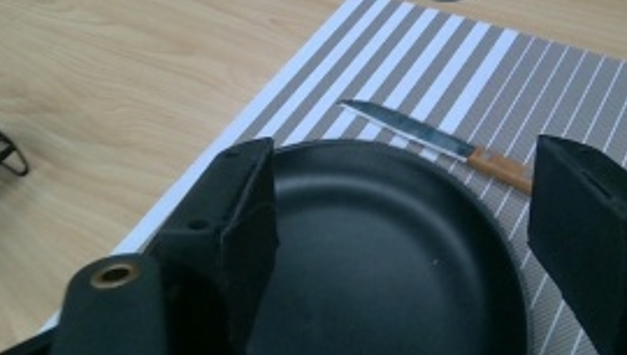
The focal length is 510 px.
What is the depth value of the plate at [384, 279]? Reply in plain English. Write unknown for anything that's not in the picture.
The camera is separated from the plate at [384, 279] by 280 millimetres.
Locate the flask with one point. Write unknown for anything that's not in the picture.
unknown
